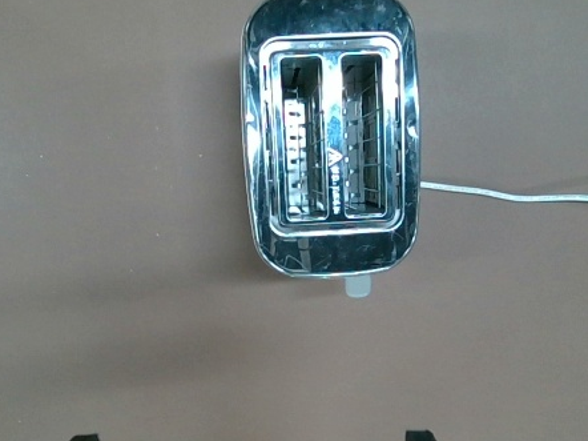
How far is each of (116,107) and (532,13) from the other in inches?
20.10

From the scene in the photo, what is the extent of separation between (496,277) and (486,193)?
0.109 meters

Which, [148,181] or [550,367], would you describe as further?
[550,367]

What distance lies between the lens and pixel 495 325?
2.189 ft

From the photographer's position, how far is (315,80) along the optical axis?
474 mm

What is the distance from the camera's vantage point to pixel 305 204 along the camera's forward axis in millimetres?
507

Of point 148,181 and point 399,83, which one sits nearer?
point 399,83

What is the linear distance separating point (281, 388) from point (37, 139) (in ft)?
1.412

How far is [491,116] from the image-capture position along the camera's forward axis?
642mm

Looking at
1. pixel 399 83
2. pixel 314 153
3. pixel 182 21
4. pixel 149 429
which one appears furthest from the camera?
pixel 149 429

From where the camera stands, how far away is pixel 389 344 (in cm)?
66.2

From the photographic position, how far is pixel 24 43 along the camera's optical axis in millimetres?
605

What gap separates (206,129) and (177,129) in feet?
0.115

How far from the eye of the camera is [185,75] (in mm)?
619

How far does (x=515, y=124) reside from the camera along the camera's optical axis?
0.644 m

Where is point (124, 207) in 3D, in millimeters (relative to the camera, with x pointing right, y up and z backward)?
(-207, 16, -628)

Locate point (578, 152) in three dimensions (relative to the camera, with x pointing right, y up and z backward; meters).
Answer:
(0.356, 0.084, -0.652)

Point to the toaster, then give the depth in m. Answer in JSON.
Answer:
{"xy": [329, 132], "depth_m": 0.458}
